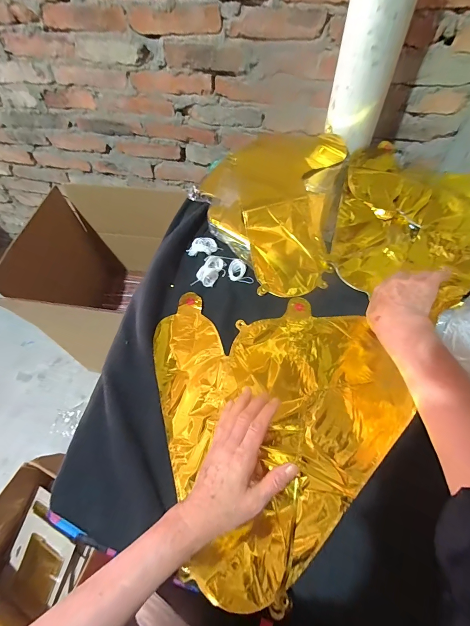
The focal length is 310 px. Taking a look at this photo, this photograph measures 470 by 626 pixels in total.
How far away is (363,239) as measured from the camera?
22.87 inches

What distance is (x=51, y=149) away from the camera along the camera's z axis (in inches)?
40.38

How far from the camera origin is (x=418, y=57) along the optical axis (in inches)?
24.97

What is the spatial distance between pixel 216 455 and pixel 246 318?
0.219 m

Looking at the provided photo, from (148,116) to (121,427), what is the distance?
82.8 cm

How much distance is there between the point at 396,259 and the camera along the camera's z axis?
21.77 inches

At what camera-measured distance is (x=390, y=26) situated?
20.28 inches

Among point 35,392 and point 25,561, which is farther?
point 35,392

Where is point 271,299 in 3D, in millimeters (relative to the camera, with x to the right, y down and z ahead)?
(64, -24, 538)

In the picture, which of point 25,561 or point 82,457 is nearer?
point 82,457

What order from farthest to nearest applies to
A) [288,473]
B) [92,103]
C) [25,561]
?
[92,103] > [25,561] > [288,473]

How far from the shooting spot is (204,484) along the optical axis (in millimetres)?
364

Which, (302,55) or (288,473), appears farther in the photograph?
(302,55)

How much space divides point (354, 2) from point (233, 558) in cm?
84.4

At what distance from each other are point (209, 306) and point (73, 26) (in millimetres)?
760

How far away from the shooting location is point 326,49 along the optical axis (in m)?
0.658

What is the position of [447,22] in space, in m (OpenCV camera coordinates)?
(0.403, -0.550, 0.588)

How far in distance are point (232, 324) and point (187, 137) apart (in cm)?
66.4

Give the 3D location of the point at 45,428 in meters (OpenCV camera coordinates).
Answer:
(-0.668, 0.406, 1.097)

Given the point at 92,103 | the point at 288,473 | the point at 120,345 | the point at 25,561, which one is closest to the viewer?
the point at 288,473

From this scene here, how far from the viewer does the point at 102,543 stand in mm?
374

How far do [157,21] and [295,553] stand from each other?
1.020 m

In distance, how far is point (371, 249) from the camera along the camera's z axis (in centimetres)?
56.9
